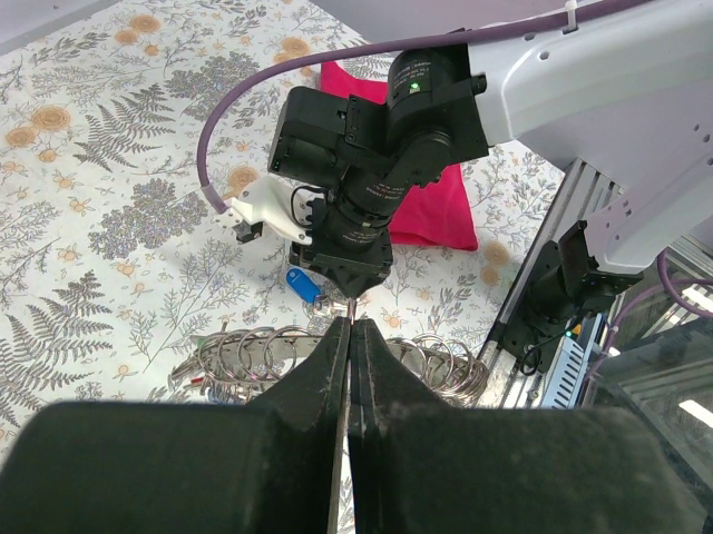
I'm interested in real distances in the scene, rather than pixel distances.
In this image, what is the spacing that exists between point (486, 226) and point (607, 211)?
0.664ft

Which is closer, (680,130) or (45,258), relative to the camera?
(45,258)

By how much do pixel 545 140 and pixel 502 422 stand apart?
838mm

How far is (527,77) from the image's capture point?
0.256 m

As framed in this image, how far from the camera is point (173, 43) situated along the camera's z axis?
623 mm

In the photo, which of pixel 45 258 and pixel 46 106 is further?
pixel 46 106

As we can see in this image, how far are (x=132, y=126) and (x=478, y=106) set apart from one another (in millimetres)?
461

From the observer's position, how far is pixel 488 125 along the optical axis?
27.5cm

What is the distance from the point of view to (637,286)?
2.202 ft

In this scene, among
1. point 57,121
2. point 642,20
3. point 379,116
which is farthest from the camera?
point 57,121

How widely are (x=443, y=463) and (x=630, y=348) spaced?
70.9 centimetres

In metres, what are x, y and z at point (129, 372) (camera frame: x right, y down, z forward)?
(-0.224, 0.097, 0.419)

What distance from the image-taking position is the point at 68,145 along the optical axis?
1.666 feet

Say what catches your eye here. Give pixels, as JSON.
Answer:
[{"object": "keyring", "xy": [429, 358]}]

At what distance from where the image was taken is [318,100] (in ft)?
1.011

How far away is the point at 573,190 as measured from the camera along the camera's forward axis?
0.711 m

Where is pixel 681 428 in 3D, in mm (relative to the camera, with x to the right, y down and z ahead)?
(432, 209, 573)

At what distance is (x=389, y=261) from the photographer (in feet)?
1.407
